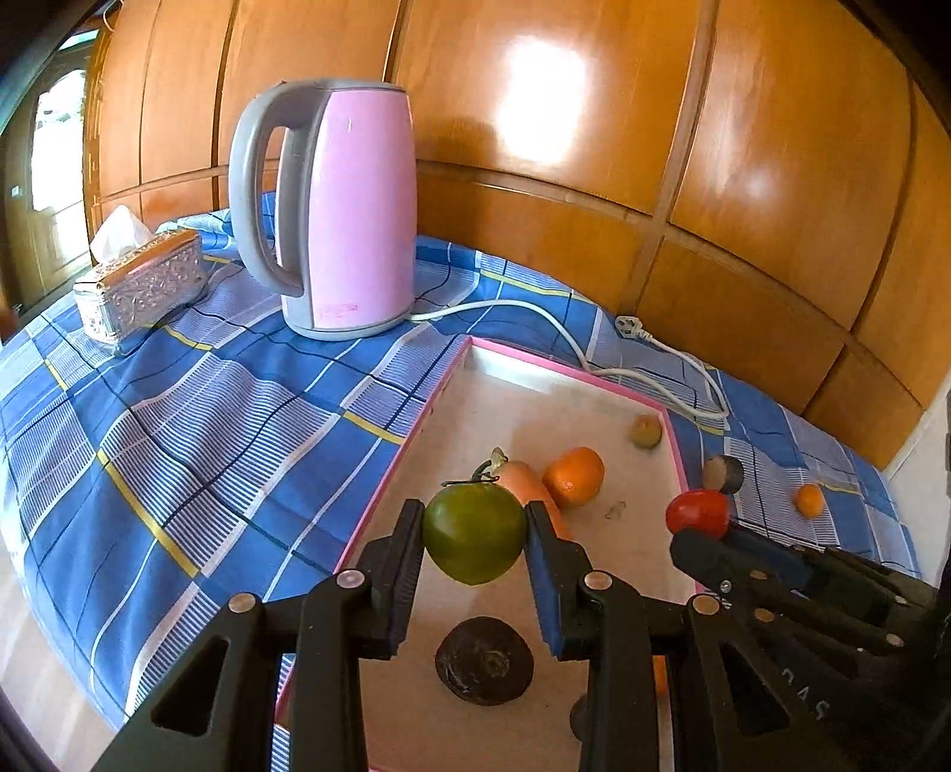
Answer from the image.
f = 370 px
**Question:** Do you know how wide the green tomato is?
A. 0.7 inches
B. 1.3 inches
**Answer:** B.

**Question:** Is the pink kettle nearer to the camera than the dark round fruit, or the other way round?
A. the dark round fruit
B. the pink kettle
**Answer:** A.

**Question:** Of the green tomato and the pink-rimmed tray, which has the smaller depth?
A. the green tomato
B. the pink-rimmed tray
**Answer:** A.

